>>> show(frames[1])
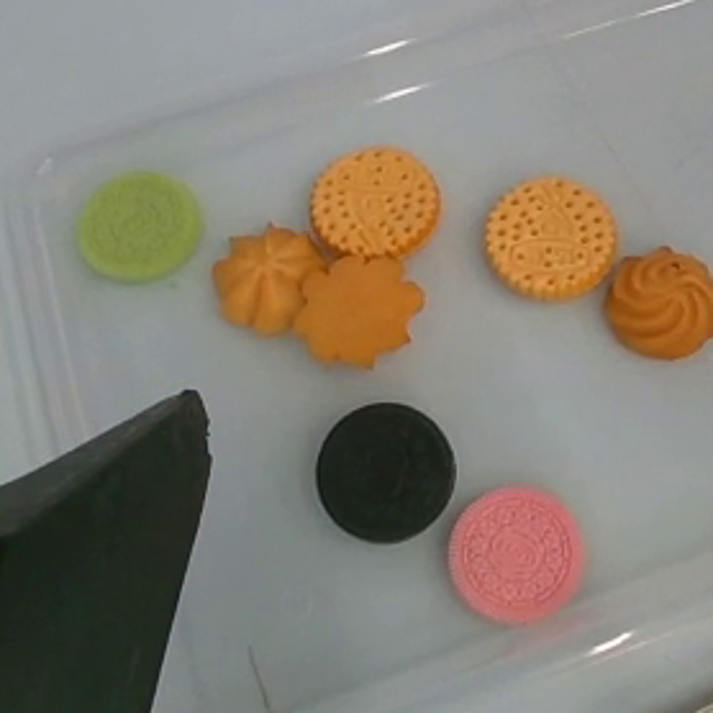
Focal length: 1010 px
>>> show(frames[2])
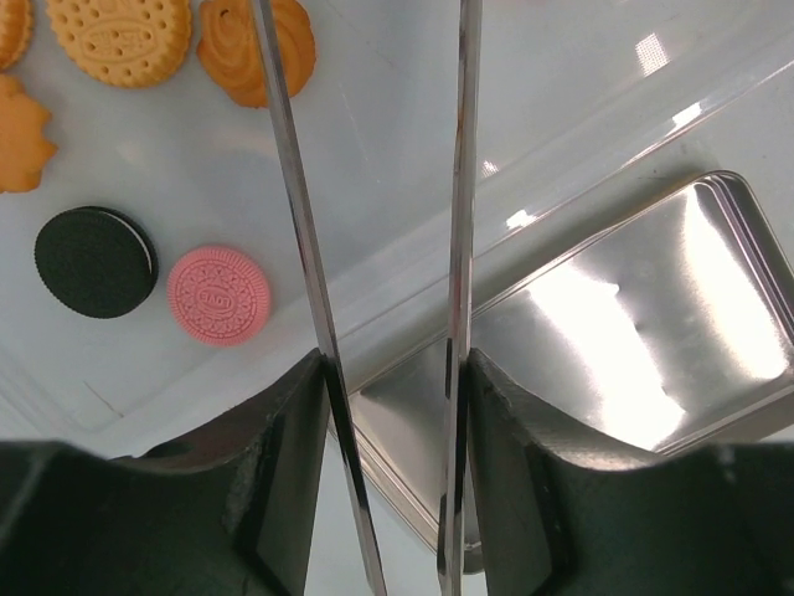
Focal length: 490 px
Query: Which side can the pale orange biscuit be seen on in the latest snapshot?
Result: Left.
